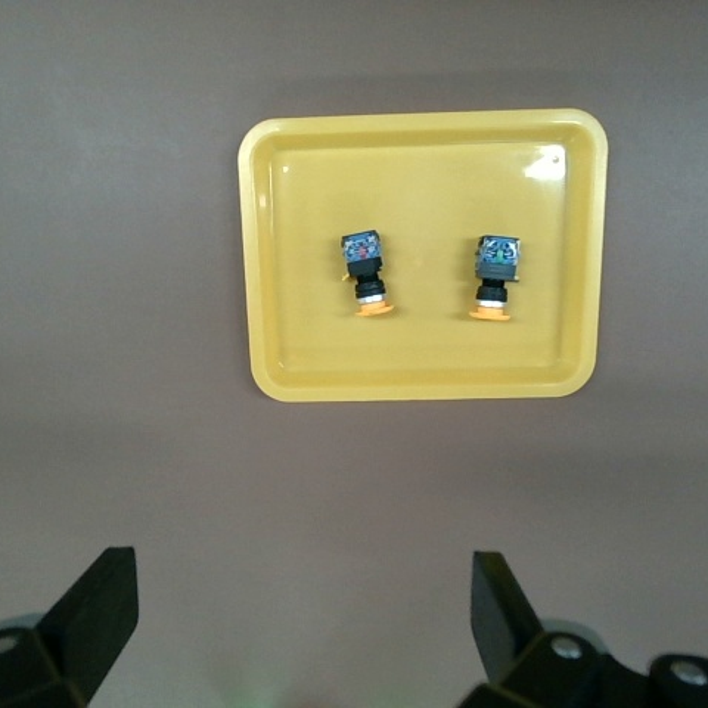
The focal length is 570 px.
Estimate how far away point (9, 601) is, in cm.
65.0
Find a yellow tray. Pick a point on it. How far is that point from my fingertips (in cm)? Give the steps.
Where the fingertips would meet: at (309, 564), depth ≈ 16.4 cm
Yellow tray: at (418, 382), depth ≈ 56.5 cm
Ahead = object depth − fingertip depth = 56.5 − 16.4 = 40.1 cm
Right of the fingertips ≈ 8.1 cm
Down from the fingertips ≈ -3.4 cm
Straight-line distance = √(ahead² + right² + down²) = √(40.1² + 8.1² + (-3.4)²) = 41.1 cm
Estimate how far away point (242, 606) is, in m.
0.639
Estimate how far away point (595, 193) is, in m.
0.514
